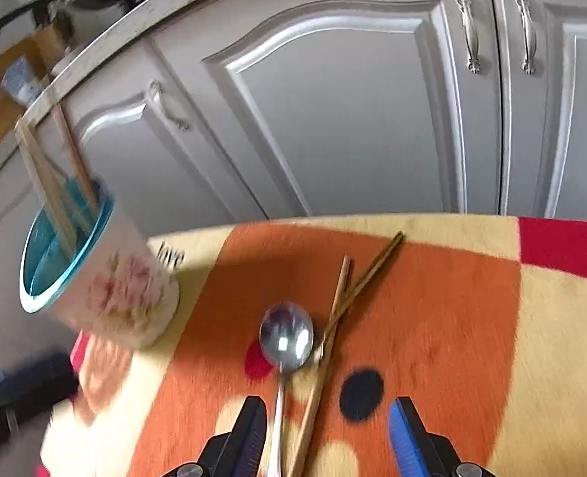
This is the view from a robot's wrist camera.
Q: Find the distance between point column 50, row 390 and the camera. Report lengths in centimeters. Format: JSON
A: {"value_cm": 11.3}
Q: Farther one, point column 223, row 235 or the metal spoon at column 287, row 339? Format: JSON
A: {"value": "point column 223, row 235"}
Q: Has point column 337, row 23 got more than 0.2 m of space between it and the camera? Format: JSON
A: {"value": true}
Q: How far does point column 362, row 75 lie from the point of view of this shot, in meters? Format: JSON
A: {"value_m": 0.419}
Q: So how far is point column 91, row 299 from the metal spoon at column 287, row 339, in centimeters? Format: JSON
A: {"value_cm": 15.6}
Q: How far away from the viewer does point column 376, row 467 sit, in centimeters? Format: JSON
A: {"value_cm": 15.8}
